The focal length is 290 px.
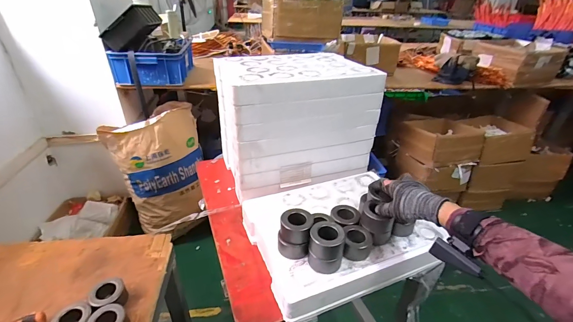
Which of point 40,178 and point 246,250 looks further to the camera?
point 40,178

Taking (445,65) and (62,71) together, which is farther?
(445,65)

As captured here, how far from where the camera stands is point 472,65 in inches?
55.14

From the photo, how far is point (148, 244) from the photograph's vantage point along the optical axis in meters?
0.69

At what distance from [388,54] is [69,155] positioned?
1.75 meters

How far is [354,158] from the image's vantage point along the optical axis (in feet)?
2.63

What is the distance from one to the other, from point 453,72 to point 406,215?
127.6 centimetres

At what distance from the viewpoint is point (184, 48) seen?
1.33 metres

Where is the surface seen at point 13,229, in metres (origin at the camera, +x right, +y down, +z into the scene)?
(-1.138, 0.286, 1.206)

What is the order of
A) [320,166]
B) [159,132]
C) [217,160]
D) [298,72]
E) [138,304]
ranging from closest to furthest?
[138,304], [298,72], [320,166], [217,160], [159,132]

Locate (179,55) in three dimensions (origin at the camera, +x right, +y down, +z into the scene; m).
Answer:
(-0.472, -0.468, 1.281)

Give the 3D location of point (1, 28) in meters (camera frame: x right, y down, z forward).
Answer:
(-1.123, -0.521, 1.141)

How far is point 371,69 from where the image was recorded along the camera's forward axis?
71.8 cm

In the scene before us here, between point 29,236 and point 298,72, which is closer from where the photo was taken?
point 298,72

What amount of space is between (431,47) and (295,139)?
1.96 metres

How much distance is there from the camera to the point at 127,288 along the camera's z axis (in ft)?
1.96

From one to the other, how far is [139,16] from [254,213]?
0.99 meters

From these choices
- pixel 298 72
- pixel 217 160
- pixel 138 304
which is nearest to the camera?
pixel 138 304

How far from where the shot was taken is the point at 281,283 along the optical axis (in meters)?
0.50

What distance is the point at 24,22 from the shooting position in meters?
1.19

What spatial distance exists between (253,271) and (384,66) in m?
1.33

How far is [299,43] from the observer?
122.7 cm

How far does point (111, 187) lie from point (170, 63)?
3.118ft
